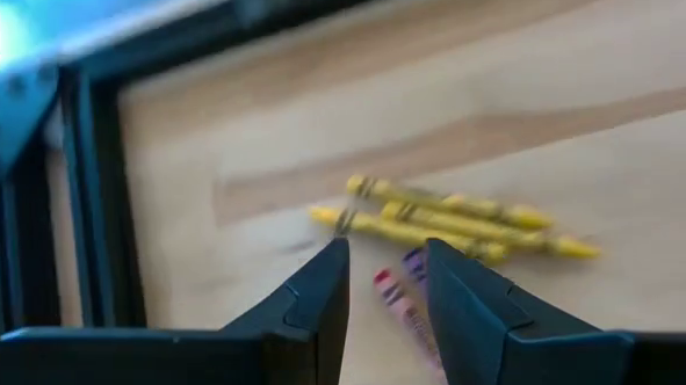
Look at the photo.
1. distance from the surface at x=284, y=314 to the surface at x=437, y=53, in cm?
16.3 centimeters
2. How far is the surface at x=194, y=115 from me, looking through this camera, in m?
0.213 meters
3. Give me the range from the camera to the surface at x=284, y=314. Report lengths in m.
0.062 meters
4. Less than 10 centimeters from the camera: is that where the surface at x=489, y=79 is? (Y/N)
N
